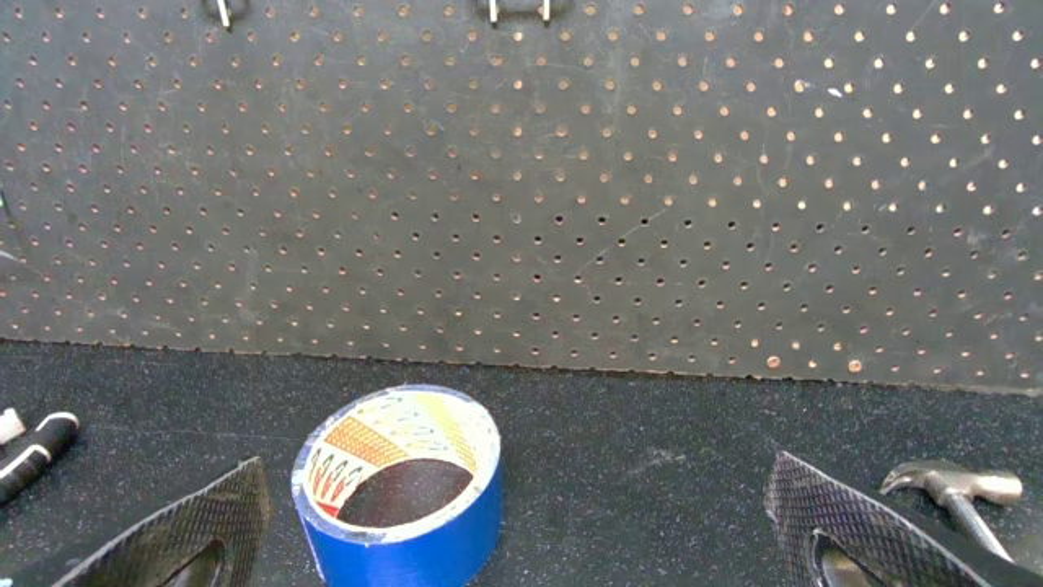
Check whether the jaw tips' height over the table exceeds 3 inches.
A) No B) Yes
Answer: B
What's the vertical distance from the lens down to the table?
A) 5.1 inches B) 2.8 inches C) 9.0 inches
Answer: C
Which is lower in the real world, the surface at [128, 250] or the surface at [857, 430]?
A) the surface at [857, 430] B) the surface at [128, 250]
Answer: A
